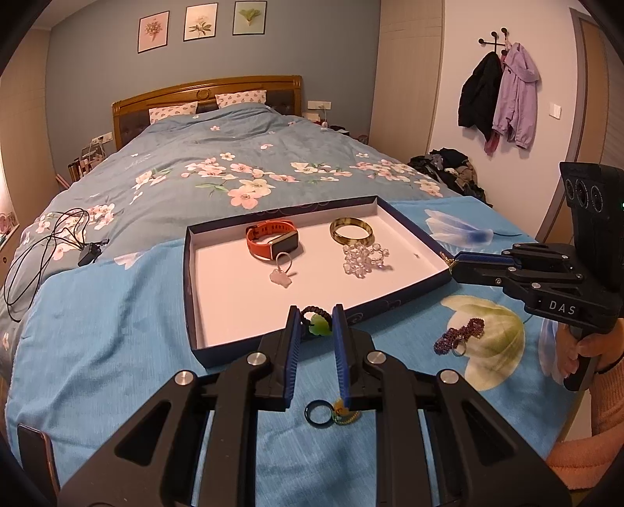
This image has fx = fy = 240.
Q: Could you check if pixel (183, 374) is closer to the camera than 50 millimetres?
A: No.
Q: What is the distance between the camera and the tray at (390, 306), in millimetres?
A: The camera is 230 millimetres from the tray at (390, 306).
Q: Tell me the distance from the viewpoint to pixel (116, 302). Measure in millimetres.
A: Approximately 197 millimetres.
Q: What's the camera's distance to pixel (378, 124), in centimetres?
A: Estimated at 232.7 centimetres.
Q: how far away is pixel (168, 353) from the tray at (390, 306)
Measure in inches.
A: ~8.7 inches
